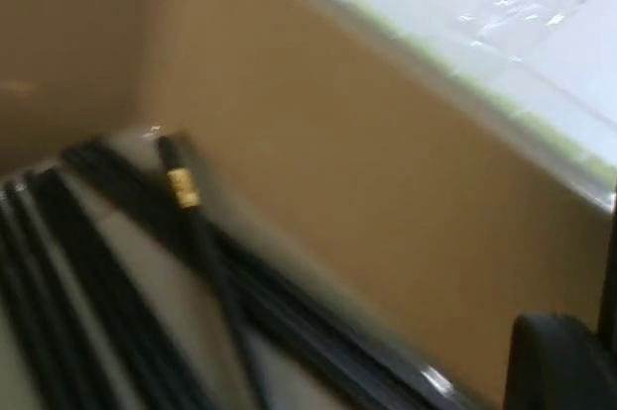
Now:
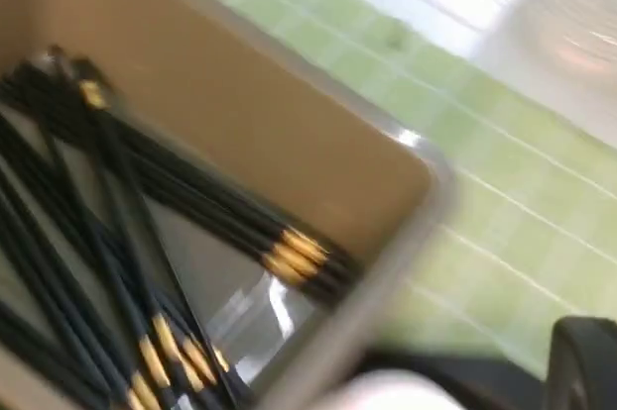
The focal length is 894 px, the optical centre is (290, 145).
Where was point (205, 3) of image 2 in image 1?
[415, 62]
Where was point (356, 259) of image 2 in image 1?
out of view
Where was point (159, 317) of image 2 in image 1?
out of view
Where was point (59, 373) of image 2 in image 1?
out of view
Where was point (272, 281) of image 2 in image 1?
out of view
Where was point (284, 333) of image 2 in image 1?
out of view
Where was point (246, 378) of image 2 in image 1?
out of view
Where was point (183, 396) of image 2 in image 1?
out of view
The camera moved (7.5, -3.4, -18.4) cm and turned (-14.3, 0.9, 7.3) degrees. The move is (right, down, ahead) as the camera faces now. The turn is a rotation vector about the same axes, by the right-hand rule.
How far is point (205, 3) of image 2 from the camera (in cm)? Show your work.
In image 1: (415, 62)
Lens distortion: small
Without the rotation = (415, 62) rotated by (14.3, -0.9, -7.3) degrees = (381, -188)
Parallax in y = -188 - 3 = -191 px
Pixels from centre = -188 - 145 = -333 px
Depth = (focal length · move down - pixels from centre · move ahead) / parallax = (894 · (-3.4) - (-333) · (-18.4)) / (-191) = (-3039.6 - 6127.2) / (-191) = -9166.8 / (-191) = 48.0 cm
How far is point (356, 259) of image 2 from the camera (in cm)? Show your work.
In image 1: out of view, so can't triangulate
Estimated depth ≈ 49.1 cm
